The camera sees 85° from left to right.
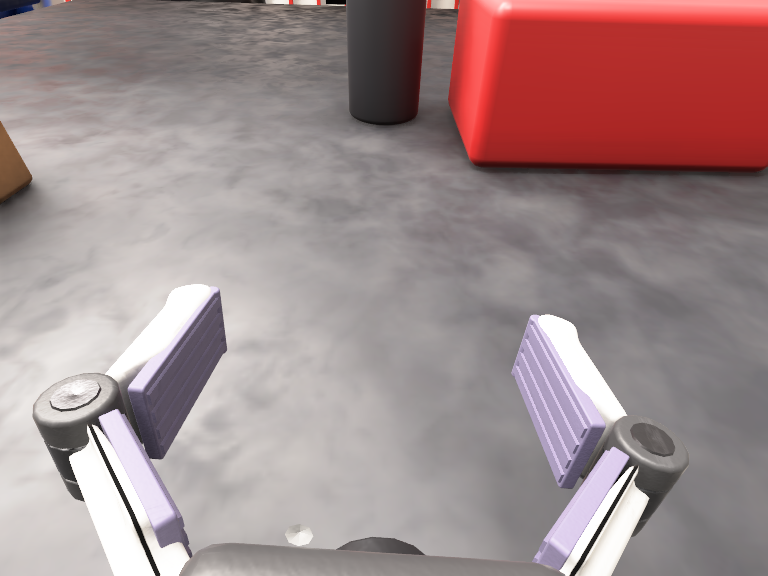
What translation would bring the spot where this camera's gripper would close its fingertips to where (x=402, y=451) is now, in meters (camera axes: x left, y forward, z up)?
(-0.011, 0.043, -0.056)

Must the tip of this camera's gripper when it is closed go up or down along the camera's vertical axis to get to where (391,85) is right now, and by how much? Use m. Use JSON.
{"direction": "up", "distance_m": 0.223}

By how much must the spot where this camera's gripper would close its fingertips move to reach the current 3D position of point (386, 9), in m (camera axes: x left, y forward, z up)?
(-0.006, 0.251, 0.272)

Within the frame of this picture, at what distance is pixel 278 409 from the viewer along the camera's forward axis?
19.2 centimetres

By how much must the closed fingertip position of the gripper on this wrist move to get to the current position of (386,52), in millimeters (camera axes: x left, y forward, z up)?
(-6, 274, 245)

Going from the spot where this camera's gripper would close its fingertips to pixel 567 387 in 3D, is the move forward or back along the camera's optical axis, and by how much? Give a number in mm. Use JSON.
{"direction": "back", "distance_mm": 30}

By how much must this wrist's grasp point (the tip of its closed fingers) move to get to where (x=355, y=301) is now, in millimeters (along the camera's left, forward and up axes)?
(14, 112, 6)

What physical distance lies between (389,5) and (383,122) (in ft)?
0.35

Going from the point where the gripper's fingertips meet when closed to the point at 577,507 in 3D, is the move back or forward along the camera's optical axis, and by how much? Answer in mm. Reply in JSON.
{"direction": "back", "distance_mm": 60}

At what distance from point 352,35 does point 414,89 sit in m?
0.08

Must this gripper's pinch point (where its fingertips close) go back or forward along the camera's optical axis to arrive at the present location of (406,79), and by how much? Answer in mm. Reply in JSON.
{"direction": "forward", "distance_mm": 297}

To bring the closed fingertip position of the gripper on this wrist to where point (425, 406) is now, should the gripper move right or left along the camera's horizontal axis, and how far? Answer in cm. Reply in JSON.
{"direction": "right", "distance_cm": 2.3}

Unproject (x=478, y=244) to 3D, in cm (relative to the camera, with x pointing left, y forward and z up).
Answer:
(-6.7, 29.5, 3.1)

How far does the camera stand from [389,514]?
6.28 inches

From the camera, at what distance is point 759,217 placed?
0.33 metres

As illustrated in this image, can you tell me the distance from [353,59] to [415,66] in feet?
0.21

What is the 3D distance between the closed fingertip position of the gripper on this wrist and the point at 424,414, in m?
0.07

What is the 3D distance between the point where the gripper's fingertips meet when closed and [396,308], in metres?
0.11

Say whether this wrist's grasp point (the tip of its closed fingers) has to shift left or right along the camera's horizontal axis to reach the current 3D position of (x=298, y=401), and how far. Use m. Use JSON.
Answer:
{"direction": "left", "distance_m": 0.037}

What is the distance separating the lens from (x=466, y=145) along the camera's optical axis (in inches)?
15.50
